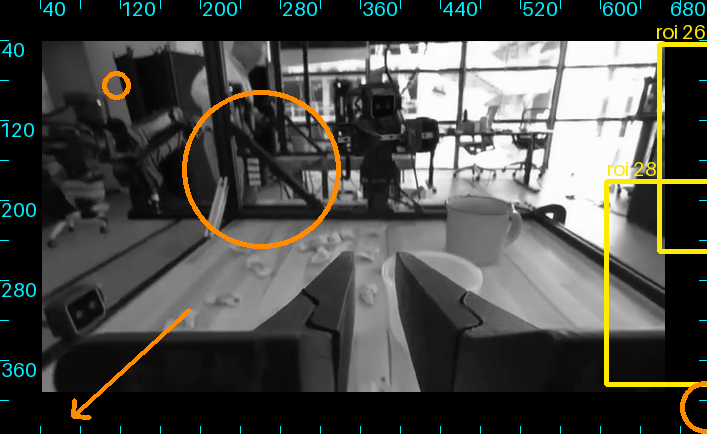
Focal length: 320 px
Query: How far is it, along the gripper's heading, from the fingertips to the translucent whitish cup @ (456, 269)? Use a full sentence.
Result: The approach-axis offset between the TCP and the translucent whitish cup @ (456, 269) is 227 millimeters.
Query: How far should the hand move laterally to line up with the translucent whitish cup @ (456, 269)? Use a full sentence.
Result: I need to move sideways to line up with the translucent whitish cup @ (456, 269), and the move is 112 millimeters to the right.
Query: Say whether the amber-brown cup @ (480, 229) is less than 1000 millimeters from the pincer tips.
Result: yes
